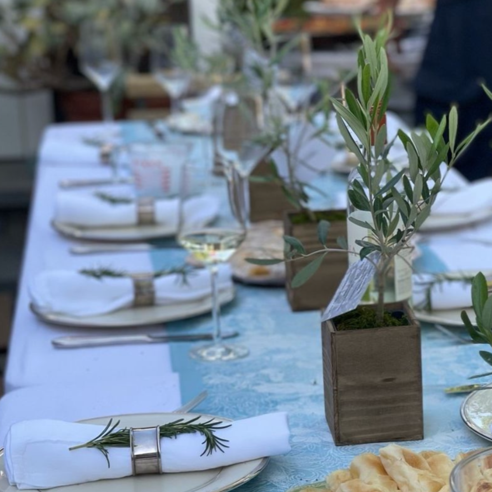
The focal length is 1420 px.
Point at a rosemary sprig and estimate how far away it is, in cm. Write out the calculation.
Location: (164, 431)
Edge pixels: (70, 448), (229, 425)
Apparent size = √((229 - 70)² + (448 - 425)²) = 161 px
True size ≈ 15.8 cm
Depth = focal length · true size / apparent size = 1420 · 15.8 / 161 = 139.4 cm
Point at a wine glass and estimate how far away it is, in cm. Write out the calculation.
Location: (211, 246)
Edge pixels: (202, 164), (221, 360)
Apparent size = √((221 - 202)² + (360 - 164)²) = 197 px
True size ≈ 24.2 cm
Depth = focal length · true size / apparent size = 1420 · 24.2 / 197 = 174.4 cm
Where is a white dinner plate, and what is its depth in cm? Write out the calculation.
Location: (137, 314)
Edge pixels: (40, 318), (233, 297)
Apparent size = √((233 - 40)² + (318 - 297)²) = 194 px
True size ≈ 25.0 cm
Depth = focal length · true size / apparent size = 1420 · 25.0 / 194 = 183.0 cm
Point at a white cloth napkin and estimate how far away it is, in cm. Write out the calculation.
Location: (83, 466)
Edge pixels: (5, 460), (288, 440)
Apparent size = √((288 - 5)² + (460 - 440)²) = 284 px
True size ≈ 27.6 cm
Depth = focal length · true size / apparent size = 1420 · 27.6 / 284 = 138.0 cm
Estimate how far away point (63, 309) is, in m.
1.833
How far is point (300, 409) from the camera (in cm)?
156.3
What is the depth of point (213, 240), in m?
1.731
